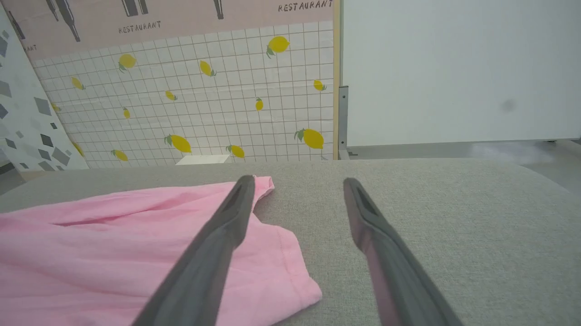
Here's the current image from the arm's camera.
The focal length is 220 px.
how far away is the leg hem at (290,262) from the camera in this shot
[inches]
The leg hem at (290,262) sits about 8.3 in away.
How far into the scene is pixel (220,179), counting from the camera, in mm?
376 mm from the camera.
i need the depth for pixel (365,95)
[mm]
Approximately 962 mm.
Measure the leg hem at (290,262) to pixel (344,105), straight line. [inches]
I'd say 33.6 in.
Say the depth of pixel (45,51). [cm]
Roughly 83.8 cm.
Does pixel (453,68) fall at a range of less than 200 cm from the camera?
yes
